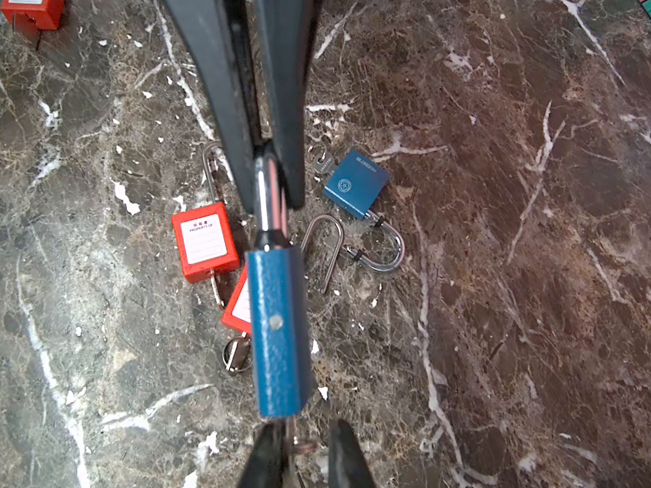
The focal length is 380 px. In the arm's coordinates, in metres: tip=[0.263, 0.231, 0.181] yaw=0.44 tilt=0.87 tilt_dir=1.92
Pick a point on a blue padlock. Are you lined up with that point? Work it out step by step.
Blue padlock: pixel (278, 328)
Spot straight below the gripper: (271, 412)
Gap right in the image ≈ -0.007 m
Gap up in the image ≈ 0.023 m
Image right, in the arm's axes = (cos(yaw), sin(yaw)) = (cos(0.44), sin(0.44)) = (0.905, 0.426)
Image up, in the arm's axes = (-sin(yaw), cos(yaw)) = (-0.426, 0.905)
Move = gap right · image right + gap up · image up = -0.007 · (0.905, 0.426) + 0.023 · (-0.426, 0.905) = (-0.016, 0.018) m
Goal = tip + move = (0.263, 0.231) + (-0.016, 0.018) = (0.247, 0.249) m
Length of the move = √((-0.016)² + 0.018²) = 0.024 m
Lined up (within 0.02 m)? 0.024 ≥ 0.02, so no
